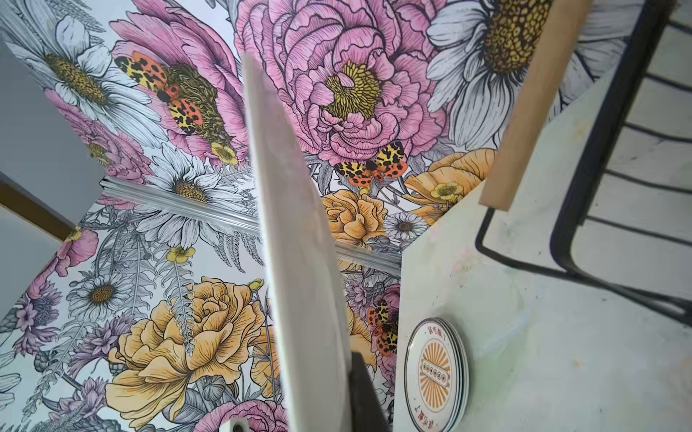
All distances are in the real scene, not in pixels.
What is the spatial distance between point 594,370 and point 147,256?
2.976 ft

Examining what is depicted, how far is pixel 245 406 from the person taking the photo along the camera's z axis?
584mm

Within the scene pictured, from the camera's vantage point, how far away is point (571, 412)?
0.25 metres

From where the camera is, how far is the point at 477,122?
0.39 metres

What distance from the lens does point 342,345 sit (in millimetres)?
73

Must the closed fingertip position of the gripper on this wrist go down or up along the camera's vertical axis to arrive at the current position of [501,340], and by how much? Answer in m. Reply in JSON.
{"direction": "down", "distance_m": 0.101}

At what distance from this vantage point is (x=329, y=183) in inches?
23.22

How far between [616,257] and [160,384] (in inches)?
32.66

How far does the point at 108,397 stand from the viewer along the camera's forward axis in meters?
0.54

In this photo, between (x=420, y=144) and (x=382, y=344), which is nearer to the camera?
(x=420, y=144)

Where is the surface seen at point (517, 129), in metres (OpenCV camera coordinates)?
(0.109, -0.057, 0.148)

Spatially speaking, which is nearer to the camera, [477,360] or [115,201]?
[477,360]

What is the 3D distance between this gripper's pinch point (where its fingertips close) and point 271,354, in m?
0.64

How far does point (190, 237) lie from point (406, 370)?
26.81 inches

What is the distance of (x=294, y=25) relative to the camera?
335mm

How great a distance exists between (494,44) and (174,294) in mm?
824

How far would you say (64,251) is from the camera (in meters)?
0.64

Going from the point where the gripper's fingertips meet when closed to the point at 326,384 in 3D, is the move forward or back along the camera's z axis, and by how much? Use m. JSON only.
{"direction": "back", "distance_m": 0.036}

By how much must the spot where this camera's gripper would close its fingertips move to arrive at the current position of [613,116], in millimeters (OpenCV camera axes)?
(160, -112, 46)

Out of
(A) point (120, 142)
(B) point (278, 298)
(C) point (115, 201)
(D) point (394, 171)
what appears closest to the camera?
(B) point (278, 298)

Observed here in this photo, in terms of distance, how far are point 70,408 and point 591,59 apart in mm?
1068

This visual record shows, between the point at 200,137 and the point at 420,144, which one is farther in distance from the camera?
the point at 200,137

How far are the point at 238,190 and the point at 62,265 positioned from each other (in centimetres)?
47.4

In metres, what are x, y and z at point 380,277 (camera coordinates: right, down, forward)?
(0.139, 0.154, 0.824)

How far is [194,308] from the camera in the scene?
0.65 m

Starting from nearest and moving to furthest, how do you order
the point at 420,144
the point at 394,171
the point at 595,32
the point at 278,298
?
1. the point at 278,298
2. the point at 595,32
3. the point at 420,144
4. the point at 394,171

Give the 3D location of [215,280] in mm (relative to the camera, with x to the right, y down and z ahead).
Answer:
(-355, 138, 694)
